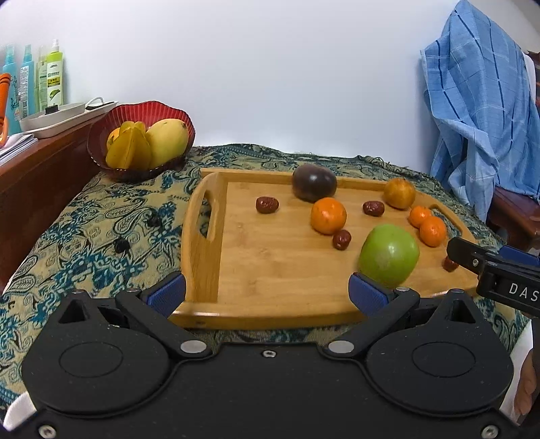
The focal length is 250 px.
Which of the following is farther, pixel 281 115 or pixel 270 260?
pixel 281 115

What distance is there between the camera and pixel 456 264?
24.0cm

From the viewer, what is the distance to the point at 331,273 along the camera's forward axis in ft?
0.777

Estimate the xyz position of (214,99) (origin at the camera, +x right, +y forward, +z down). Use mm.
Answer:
(-139, 597, -294)

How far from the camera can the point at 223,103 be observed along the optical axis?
60.5 cm

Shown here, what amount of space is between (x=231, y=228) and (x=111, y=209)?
0.613 feet

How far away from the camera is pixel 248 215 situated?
1.009 feet

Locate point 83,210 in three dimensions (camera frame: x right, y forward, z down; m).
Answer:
(-0.281, 0.307, -0.004)

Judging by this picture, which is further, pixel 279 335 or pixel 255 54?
pixel 255 54

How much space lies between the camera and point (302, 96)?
0.615 metres

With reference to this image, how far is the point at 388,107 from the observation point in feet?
2.119

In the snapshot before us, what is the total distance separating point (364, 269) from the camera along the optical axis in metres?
0.214

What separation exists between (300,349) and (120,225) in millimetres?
291

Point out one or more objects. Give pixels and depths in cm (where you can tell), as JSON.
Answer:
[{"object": "blue cloth", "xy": [483, 111]}, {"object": "largest", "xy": [328, 215], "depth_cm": 27.2}, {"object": "red bowl", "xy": [182, 116]}, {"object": "green apple", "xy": [388, 255], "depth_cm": 19.7}, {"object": "dark purple fruit", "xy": [313, 182], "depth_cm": 33.2}, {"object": "bamboo tray", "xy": [263, 270], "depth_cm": 23.2}]

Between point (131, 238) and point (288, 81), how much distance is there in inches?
21.26

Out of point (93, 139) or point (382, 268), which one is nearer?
point (382, 268)

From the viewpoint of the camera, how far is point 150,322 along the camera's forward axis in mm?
68

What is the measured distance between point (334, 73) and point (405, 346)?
2.258 feet
